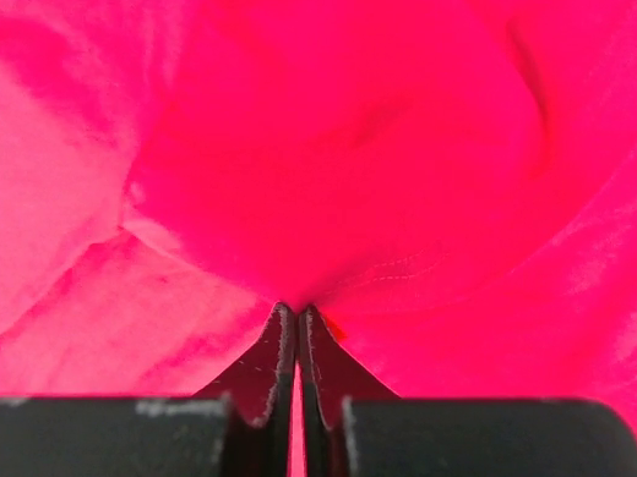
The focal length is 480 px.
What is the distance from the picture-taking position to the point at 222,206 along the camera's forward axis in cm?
18.3

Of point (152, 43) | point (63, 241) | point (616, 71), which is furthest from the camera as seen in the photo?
point (63, 241)

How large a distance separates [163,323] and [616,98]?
0.20 meters

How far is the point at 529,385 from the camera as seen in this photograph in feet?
0.63

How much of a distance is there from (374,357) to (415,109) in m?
0.10

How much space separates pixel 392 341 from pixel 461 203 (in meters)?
0.07

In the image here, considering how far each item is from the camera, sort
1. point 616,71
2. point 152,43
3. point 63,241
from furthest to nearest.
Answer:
1. point 63,241
2. point 152,43
3. point 616,71

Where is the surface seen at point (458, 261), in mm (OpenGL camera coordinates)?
(51, -8, -176)

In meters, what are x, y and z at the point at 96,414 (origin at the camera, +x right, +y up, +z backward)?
(-0.016, -0.012, -0.033)

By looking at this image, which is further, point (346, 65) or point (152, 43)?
point (152, 43)

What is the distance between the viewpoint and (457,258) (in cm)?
17.6

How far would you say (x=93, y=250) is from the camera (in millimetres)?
225

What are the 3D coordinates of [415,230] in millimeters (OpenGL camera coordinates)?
(35, 3, -177)

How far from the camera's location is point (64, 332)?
0.811 feet

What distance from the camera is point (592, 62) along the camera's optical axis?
0.15m

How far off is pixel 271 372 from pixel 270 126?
108 mm

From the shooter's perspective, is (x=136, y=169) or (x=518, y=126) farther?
(x=136, y=169)

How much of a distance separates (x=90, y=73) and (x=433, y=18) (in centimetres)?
13.3

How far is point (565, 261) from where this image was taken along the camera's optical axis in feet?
0.57

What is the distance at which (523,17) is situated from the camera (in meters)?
0.15

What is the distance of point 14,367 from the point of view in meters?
0.27

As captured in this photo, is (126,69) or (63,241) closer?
(126,69)

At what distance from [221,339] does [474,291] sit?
0.12 metres
